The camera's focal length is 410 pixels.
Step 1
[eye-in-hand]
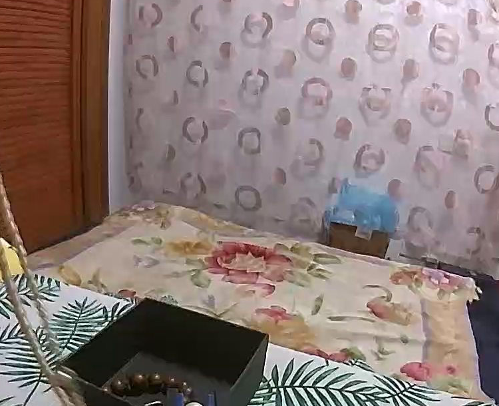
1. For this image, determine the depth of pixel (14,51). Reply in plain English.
Roughly 1.03 metres.
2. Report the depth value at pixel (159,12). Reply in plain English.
The depth is 2.17 metres.
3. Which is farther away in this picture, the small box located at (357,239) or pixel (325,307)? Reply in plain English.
The small box located at (357,239), by depth.
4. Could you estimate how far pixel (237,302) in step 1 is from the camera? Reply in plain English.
It's roughly 1.05 metres from the lens.
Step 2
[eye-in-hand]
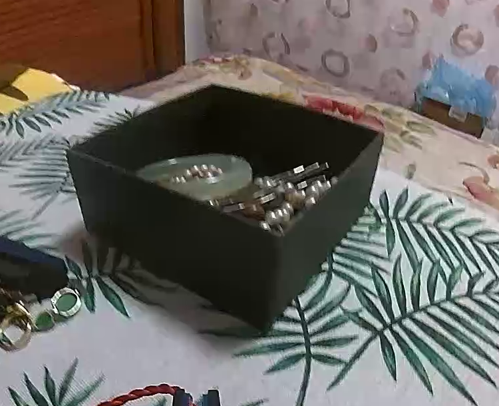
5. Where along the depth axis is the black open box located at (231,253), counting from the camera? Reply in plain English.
Maybe 0.16 metres.
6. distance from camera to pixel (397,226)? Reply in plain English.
I'd say 0.26 metres.
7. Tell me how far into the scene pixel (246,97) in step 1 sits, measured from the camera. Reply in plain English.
Looks like 2.17 metres.
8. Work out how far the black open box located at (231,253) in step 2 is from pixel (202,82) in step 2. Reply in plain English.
That's roughly 1.16 metres.
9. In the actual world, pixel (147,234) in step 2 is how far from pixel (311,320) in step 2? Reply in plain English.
About 0.09 metres.
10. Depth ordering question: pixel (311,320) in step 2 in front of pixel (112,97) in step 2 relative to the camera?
yes
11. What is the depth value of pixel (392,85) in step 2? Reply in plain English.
That's 1.94 metres.
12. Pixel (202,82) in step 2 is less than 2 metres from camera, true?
yes
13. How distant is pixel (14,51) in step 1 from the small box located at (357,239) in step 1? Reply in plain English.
Somewhere around 1.60 metres.
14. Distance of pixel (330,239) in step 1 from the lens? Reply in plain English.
About 1.96 metres.
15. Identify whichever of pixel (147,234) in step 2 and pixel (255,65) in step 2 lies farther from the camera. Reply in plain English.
Pixel (255,65) in step 2 sits farther back.
